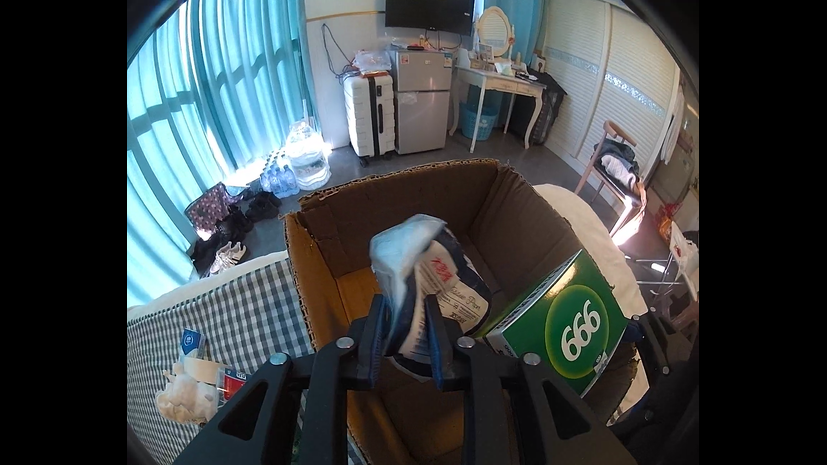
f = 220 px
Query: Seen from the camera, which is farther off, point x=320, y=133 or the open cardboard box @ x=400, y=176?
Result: point x=320, y=133
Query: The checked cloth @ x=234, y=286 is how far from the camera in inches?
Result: 10.1
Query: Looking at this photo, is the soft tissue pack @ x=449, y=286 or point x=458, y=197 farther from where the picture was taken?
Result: point x=458, y=197
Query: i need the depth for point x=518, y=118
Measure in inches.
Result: 67.5
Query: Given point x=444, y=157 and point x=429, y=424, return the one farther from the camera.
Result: point x=444, y=157
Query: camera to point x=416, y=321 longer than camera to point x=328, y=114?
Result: Nope
